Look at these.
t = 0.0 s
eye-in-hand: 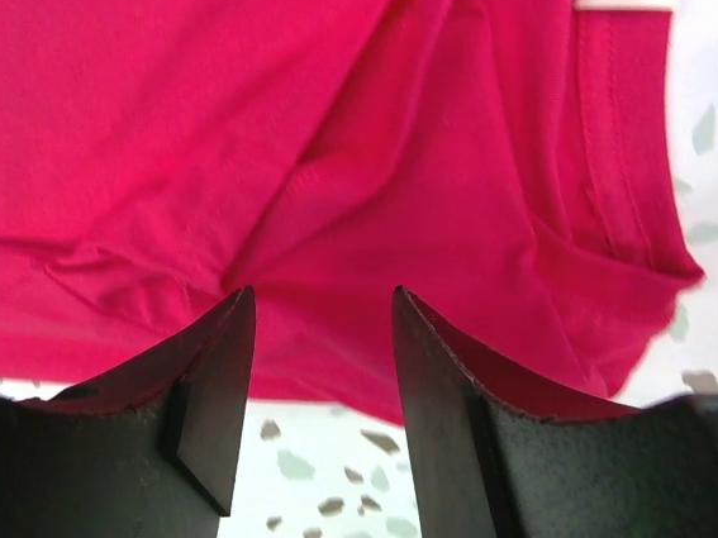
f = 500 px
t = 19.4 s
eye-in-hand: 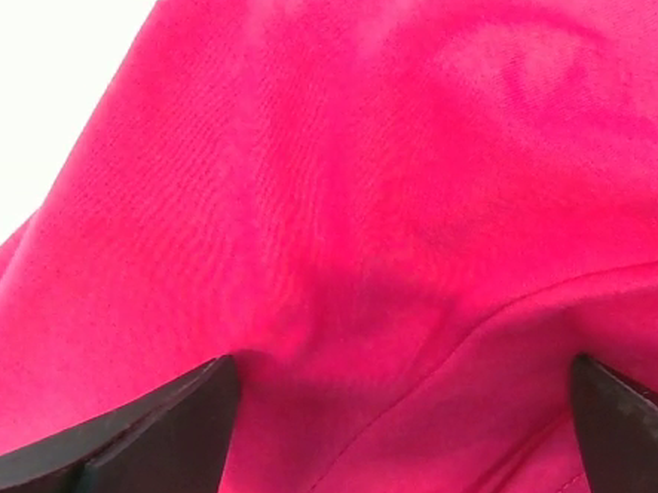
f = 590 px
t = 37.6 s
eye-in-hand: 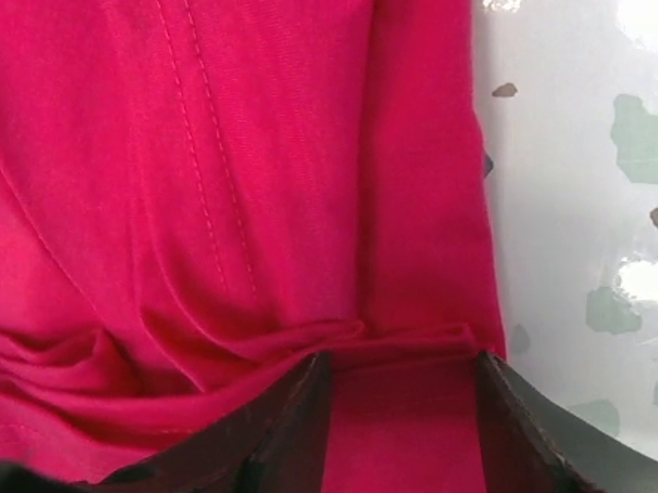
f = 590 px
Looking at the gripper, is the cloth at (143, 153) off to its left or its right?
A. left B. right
A
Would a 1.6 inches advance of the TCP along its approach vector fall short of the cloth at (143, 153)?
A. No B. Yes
A
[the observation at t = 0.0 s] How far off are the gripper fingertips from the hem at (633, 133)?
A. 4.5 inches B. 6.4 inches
A
